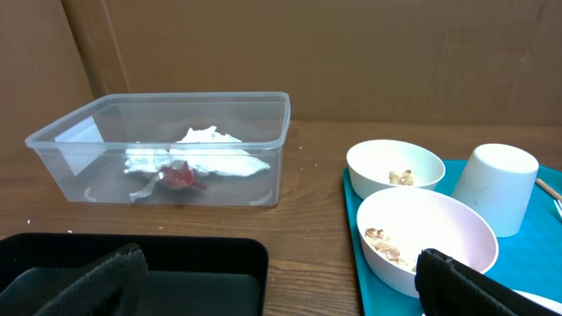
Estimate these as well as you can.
Imagine wiping the image blank with a sideways stroke beginning at the right border. Does the cup at <494, 185> vanish ahead of the centre point? yes
Counting pixel columns from the left edge, does the cup at <494, 185> come before the middle column? no
